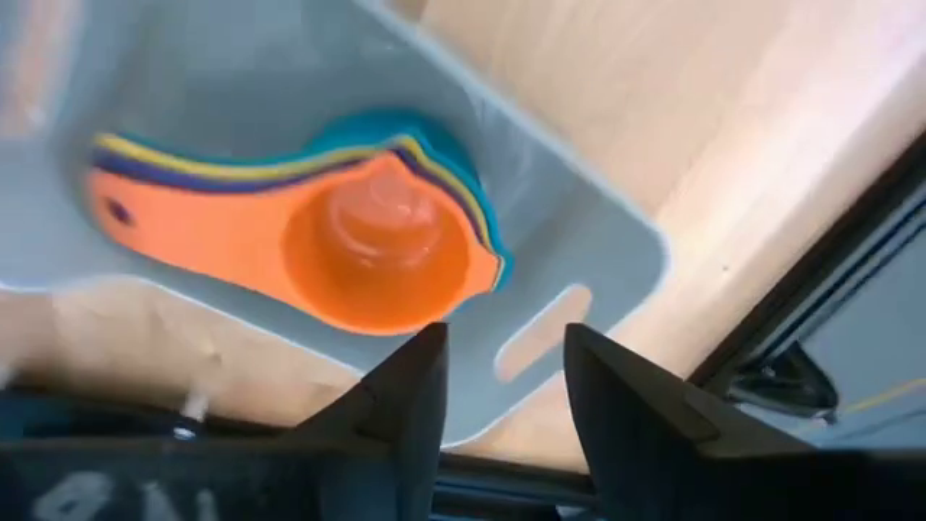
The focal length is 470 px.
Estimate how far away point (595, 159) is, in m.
0.220
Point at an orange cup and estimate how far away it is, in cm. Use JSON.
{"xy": [352, 243], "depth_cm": 17.9}
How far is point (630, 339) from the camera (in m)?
0.295
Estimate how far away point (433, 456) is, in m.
0.084
